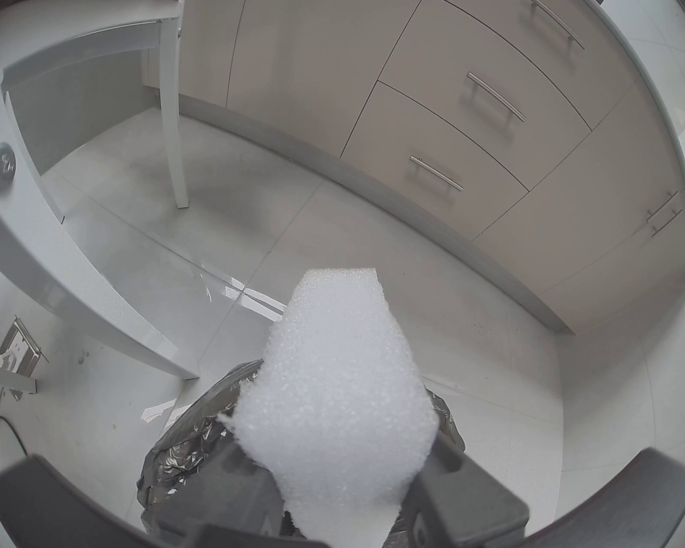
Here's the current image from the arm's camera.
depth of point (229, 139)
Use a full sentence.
Seen from the camera, point (229, 139) lies at a depth of 61.7 cm.
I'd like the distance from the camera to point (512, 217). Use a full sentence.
Point (512, 217) sits 51.3 cm from the camera.
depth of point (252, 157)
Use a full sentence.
Relative to the camera, point (252, 157) sits at a depth of 60.9 cm.
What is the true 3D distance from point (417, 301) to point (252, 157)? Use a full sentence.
As the crow flies, point (417, 301) to point (252, 157) is 63.6 cm.
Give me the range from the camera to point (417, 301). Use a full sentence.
Seen from the camera, point (417, 301) lies at a depth of 56.5 cm.
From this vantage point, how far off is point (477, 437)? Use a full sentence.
In camera coordinates, point (477, 437) has a depth of 42.0 cm.
